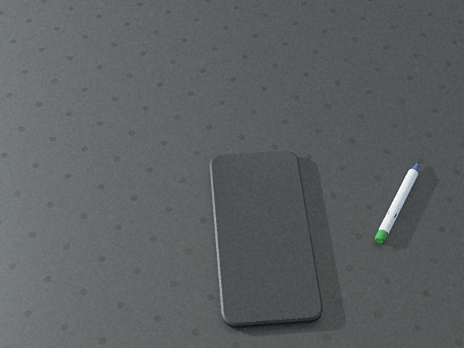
how about the pen seen at column 396, row 204, is it farther than 30 centimeters from the camera
Answer yes or no.
yes
Measure the pen seen at column 396, row 204 to the spot at column 224, row 154, straight line. Answer in cm. Leave out the unit.
15.1
the depth at the phone seen at column 263, row 241? Answer in cm. Leave out the unit.
60.2
What depth does the camera see the spot at column 261, row 188 at? Answer in cm. Leave out the unit.
63.1
Guess how far the spot at column 269, row 196 is from the lens. Answer in cm. Leave out the unit.
62.6
Which object lies further away from the lens, the spot at column 223, row 317 or the spot at column 79, row 114?
spot at column 79, row 114
Tell me the distance between the camera and the spot at column 224, row 154. Answer in cm. Leave out the unit.
65.1
Tell me the distance between the camera and the spot at column 413, row 114. Answer in cm. Leave out the unit.
69.0
